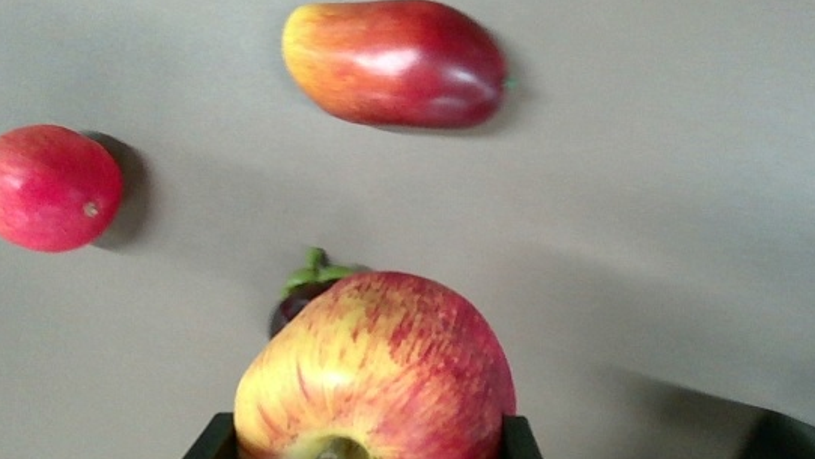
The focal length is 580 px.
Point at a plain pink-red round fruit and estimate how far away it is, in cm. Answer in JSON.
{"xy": [45, 185], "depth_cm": 32.2}
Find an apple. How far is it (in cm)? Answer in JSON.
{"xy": [373, 405], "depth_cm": 12.7}
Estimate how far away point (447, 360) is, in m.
0.135
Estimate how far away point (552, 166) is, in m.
0.327
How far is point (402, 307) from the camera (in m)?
0.144
